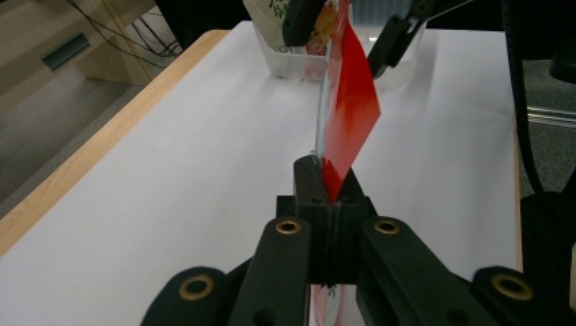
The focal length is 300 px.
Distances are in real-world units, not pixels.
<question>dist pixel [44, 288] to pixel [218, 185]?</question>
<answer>The distance is about 20 centimeters.</answer>
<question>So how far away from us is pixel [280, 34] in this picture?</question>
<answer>44 centimeters.</answer>
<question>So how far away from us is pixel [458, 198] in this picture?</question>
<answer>Its depth is about 29 centimeters.</answer>
